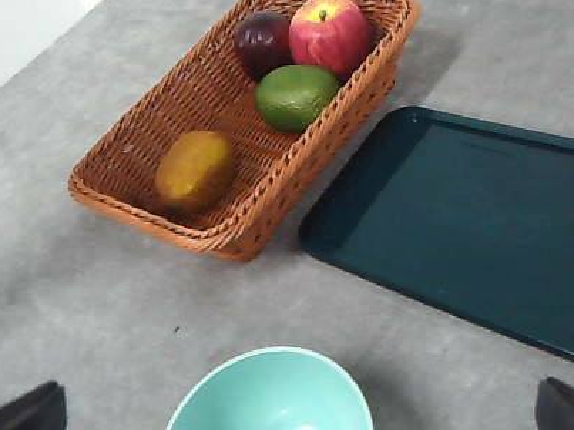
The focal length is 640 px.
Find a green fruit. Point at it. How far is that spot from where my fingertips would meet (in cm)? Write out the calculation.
Where the fingertips would meet: at (306, 400), depth ~ 12.3 cm
Green fruit: at (294, 94), depth ~ 51.2 cm
Forward = object depth - fingertip depth = 51.2 - 12.3 = 38.9 cm
Right of the fingertips ~ -0.6 cm
Down from the fingertips ~ -15.1 cm
Distance = sqrt(forward**2 + right**2 + down**2) = sqrt(38.9**2 + (-0.6)**2 + (-15.1)**2) = 41.7 cm
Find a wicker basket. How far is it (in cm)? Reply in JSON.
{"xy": [205, 91], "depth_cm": 59.5}
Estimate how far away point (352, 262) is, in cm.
45.8
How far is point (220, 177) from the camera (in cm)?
50.5
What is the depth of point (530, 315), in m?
0.391
